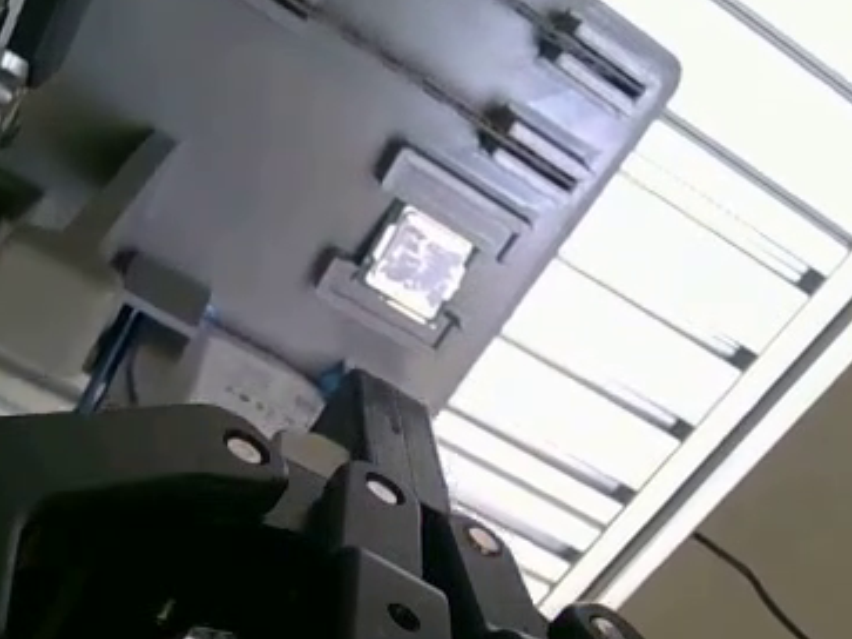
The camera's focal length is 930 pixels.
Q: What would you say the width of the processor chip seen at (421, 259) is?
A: 3.5 centimetres.
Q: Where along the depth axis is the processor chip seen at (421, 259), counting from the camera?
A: 35.0 centimetres.
